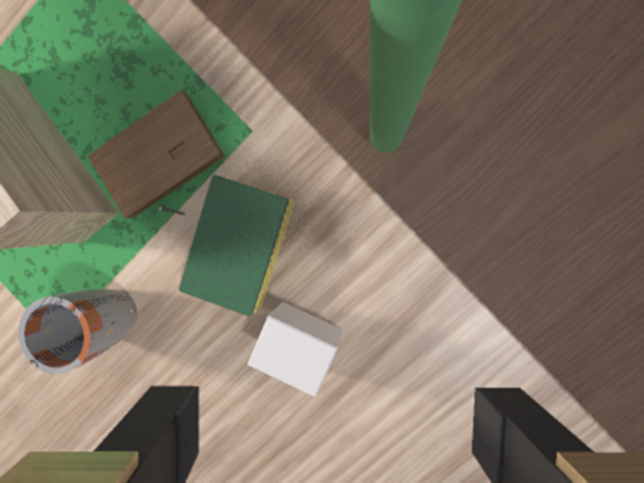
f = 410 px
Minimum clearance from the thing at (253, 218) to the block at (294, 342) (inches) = 0.6 in
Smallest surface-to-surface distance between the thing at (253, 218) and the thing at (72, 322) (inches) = 2.1 in
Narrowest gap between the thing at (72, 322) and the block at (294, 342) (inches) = 4.4 in
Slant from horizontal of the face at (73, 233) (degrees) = 90 degrees
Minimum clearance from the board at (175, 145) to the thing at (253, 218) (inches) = 0.6 in
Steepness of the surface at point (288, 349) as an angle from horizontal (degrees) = 0 degrees
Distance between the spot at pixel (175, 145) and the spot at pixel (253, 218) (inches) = 3.7 in
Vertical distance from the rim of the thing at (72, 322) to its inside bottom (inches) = 2.7 in
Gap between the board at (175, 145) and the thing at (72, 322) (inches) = 2.4 in
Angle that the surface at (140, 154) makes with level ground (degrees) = 0 degrees
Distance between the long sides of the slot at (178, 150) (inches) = 0.3 in
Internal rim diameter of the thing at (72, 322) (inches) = 1.9 in
